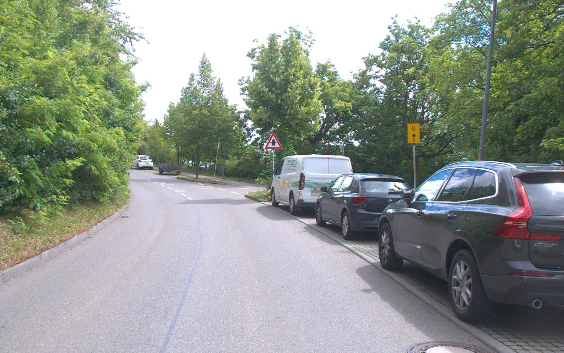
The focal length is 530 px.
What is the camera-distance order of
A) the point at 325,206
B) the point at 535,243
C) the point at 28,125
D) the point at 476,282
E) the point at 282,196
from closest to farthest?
the point at 535,243 < the point at 476,282 < the point at 28,125 < the point at 325,206 < the point at 282,196

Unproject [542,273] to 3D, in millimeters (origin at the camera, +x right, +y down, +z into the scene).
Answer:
(2344, 828, 4759)

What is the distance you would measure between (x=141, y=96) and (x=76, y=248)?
40.7 ft

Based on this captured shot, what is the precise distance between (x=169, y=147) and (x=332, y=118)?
90.4 feet

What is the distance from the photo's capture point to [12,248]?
8274 millimetres

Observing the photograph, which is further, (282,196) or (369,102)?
(369,102)

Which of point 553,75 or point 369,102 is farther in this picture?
point 369,102

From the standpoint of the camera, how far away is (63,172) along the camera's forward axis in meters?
10.4

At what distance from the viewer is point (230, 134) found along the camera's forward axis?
4363 centimetres

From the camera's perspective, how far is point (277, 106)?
2594 centimetres

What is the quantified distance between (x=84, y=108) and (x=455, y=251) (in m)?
7.70

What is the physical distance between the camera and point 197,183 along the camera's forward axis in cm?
3910

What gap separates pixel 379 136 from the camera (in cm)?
4511

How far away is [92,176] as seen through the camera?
1470cm

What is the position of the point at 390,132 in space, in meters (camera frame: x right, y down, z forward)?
(8.85, -3.38, 42.90)

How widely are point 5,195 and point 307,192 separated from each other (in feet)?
31.2

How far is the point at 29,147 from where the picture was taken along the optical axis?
9.52 metres

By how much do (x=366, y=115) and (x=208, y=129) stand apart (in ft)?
45.3

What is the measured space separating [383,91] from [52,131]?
38955 millimetres

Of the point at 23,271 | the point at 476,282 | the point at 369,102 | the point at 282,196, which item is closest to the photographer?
the point at 476,282

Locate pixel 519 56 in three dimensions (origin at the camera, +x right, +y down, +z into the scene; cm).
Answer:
(593, -286, 1319)

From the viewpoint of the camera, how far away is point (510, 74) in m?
15.0
